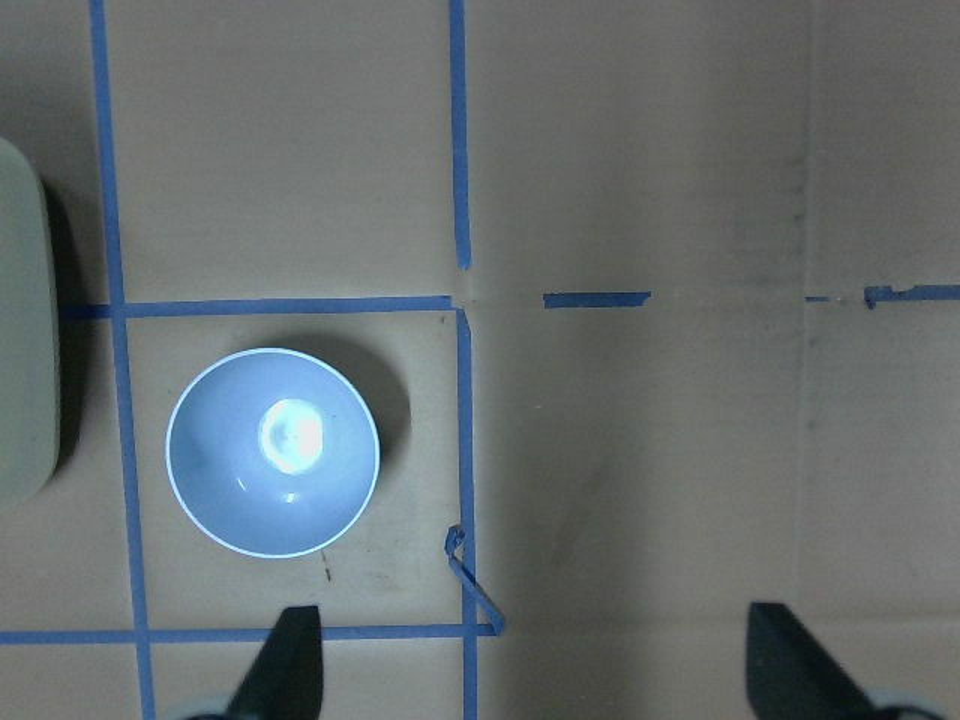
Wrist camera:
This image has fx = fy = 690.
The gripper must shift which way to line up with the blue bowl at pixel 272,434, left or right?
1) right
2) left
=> 2) left
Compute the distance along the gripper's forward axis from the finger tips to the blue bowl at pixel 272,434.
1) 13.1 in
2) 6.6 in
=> 1) 13.1 in
